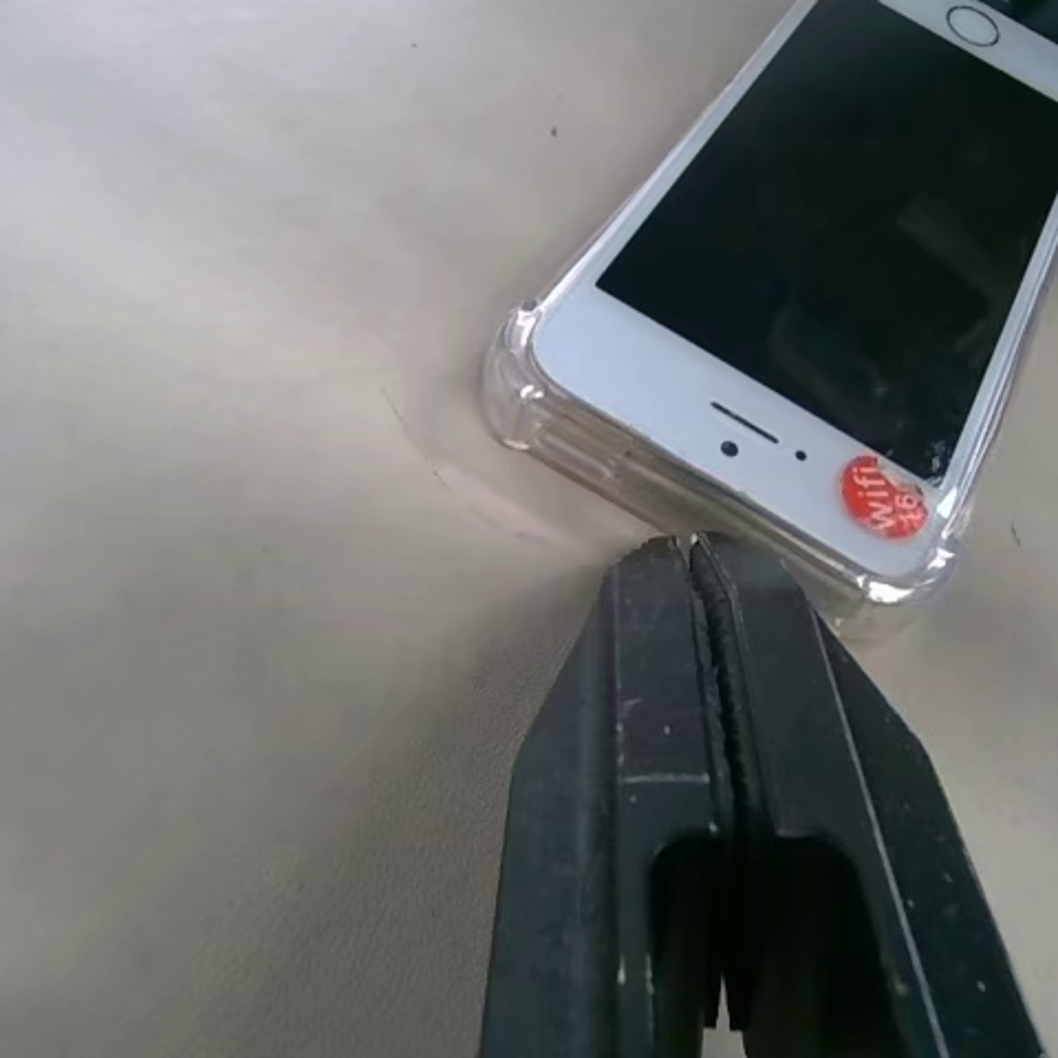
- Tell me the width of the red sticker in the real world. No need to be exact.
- 0.01 metres
